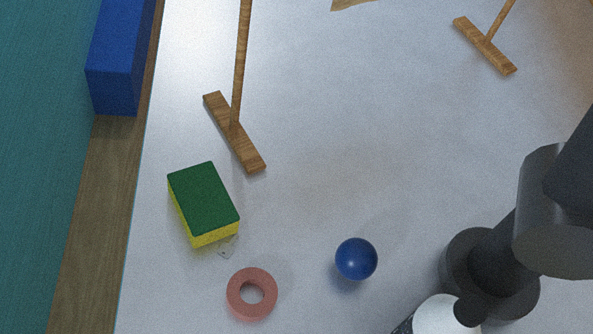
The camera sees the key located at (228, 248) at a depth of 67.8cm.
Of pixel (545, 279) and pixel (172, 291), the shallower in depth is pixel (172, 291).
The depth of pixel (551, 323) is 69.8cm.
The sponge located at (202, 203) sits 66.7cm from the camera.
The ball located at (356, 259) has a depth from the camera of 64.4cm.
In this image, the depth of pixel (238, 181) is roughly 74.3cm.
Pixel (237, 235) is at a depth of 69.1cm.
